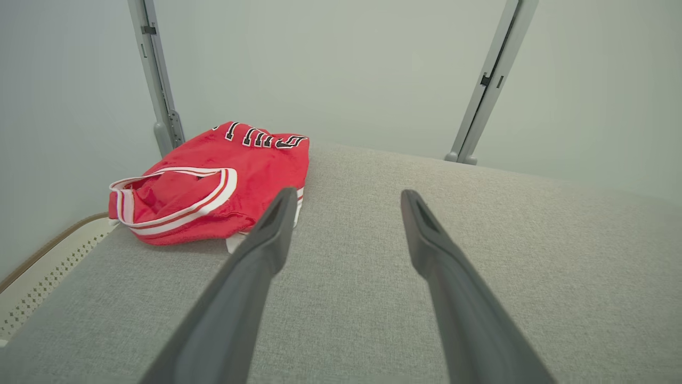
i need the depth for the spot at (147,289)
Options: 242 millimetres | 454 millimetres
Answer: 242 millimetres
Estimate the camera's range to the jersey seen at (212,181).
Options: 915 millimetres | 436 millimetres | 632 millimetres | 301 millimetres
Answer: 301 millimetres
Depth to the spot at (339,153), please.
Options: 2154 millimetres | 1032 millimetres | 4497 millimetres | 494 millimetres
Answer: 494 millimetres
